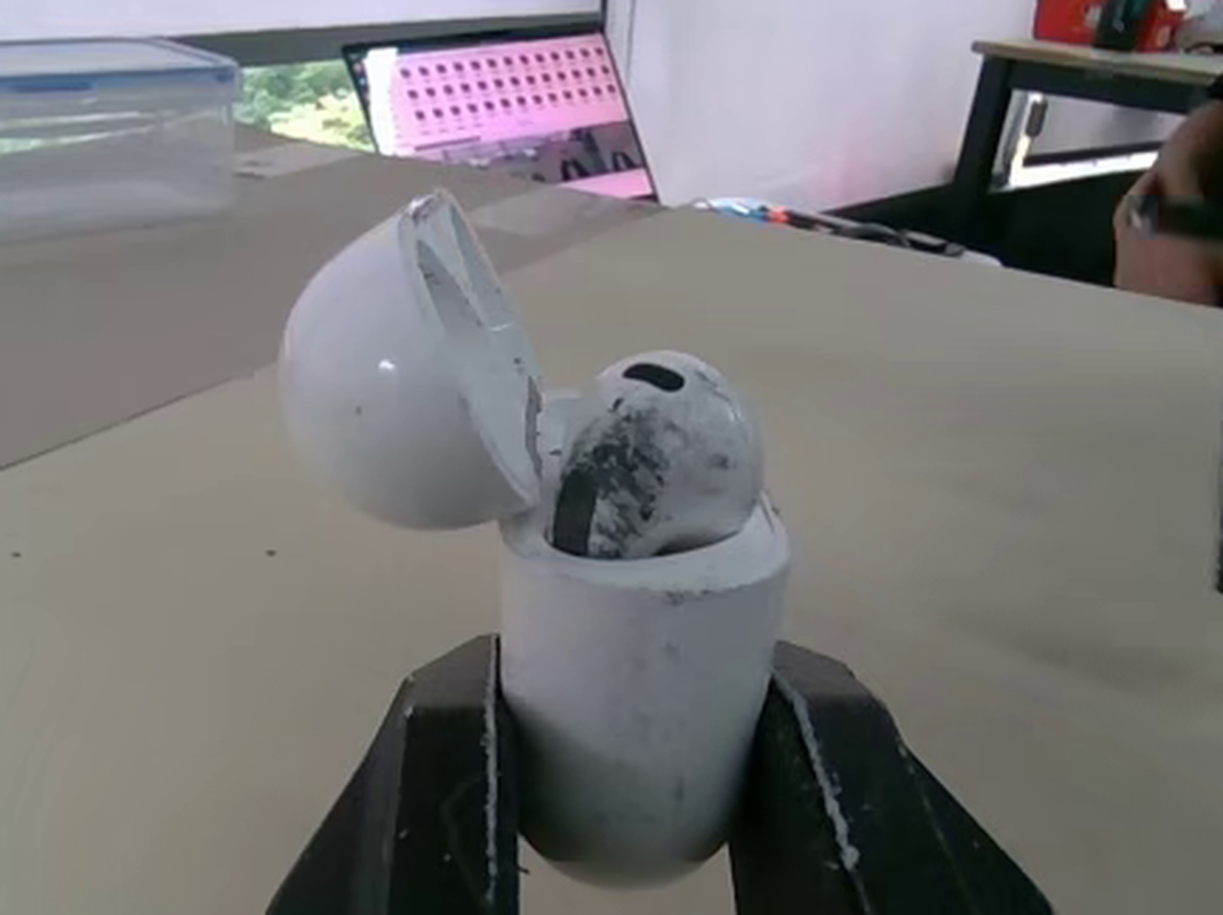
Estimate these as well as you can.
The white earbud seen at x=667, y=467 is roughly 13 mm across.
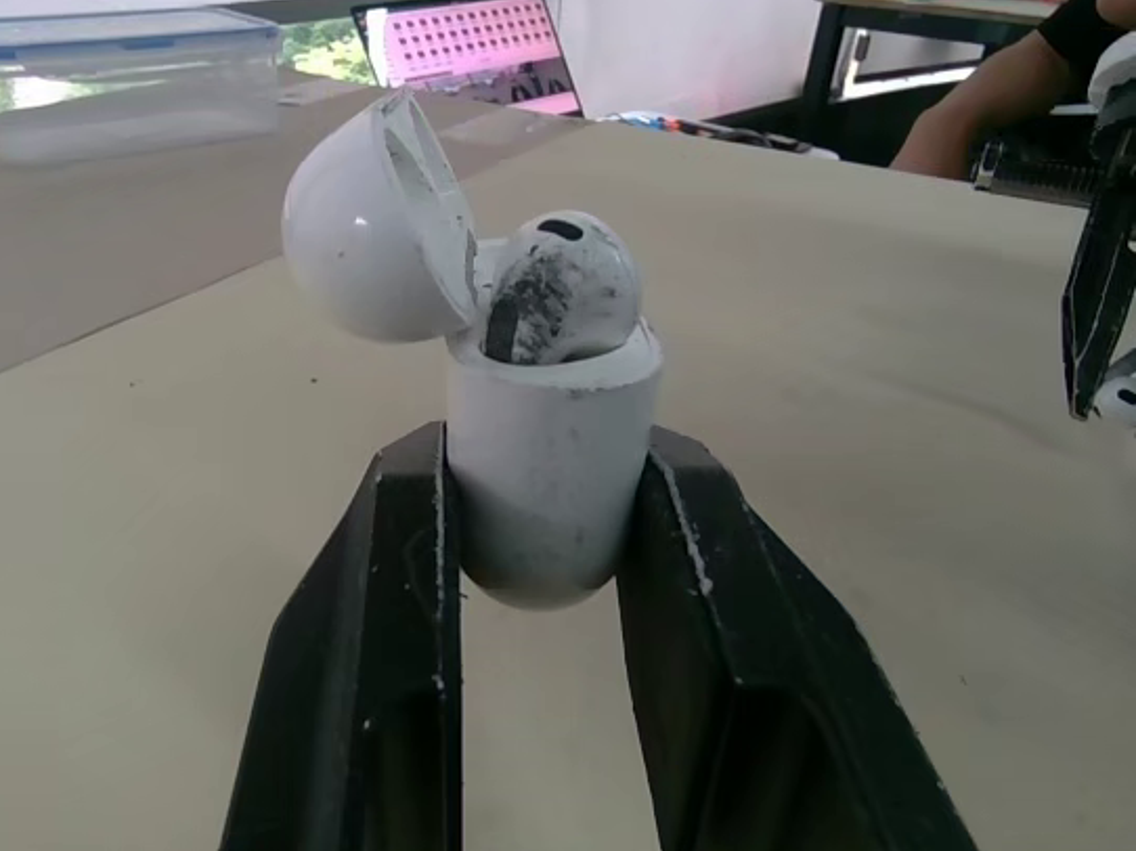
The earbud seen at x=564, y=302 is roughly 13 mm across.
